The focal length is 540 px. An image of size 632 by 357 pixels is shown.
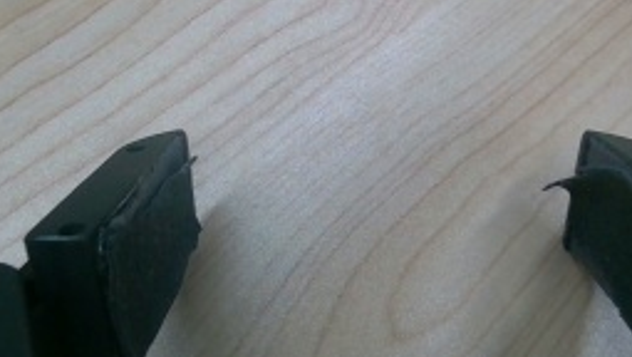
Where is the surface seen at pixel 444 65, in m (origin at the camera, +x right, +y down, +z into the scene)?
(0.029, -0.026, 0.121)

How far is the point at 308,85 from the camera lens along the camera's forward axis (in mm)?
121

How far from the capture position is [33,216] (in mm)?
110

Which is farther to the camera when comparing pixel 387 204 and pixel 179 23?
pixel 179 23

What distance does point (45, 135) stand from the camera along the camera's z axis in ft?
0.39

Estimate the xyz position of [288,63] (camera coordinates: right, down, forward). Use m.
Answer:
(-0.006, -0.026, 0.124)

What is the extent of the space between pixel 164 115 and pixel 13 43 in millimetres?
44

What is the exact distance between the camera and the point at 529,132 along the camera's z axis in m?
0.11

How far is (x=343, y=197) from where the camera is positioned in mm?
109

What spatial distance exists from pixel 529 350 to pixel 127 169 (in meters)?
0.07

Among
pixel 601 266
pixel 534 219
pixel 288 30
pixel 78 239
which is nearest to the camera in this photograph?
pixel 78 239

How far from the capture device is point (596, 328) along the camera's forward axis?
9.4 centimetres

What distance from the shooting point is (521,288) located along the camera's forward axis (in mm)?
98

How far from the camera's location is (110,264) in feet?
0.21

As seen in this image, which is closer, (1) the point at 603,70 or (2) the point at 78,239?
(2) the point at 78,239

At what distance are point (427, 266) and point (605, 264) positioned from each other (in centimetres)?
3.1

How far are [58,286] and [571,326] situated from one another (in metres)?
0.08

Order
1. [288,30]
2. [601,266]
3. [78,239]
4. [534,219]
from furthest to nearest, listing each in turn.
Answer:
[288,30]
[534,219]
[601,266]
[78,239]

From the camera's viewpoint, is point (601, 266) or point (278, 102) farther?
point (278, 102)

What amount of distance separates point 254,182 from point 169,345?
0.114 ft

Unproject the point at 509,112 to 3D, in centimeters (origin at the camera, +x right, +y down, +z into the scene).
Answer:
(4.2, -1.4, 11.5)

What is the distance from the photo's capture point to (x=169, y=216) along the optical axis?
0.08 metres

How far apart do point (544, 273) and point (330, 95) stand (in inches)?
2.26
